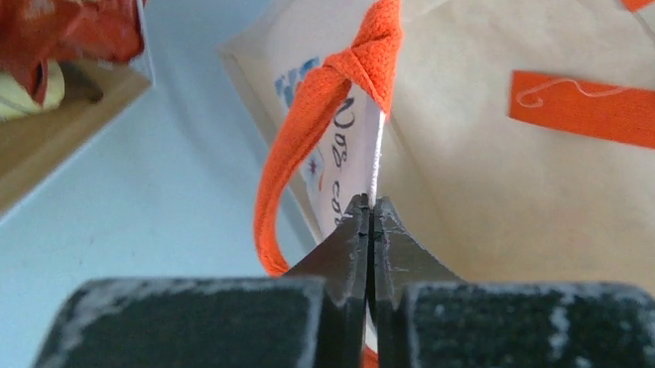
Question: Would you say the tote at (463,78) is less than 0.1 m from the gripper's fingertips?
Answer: No.

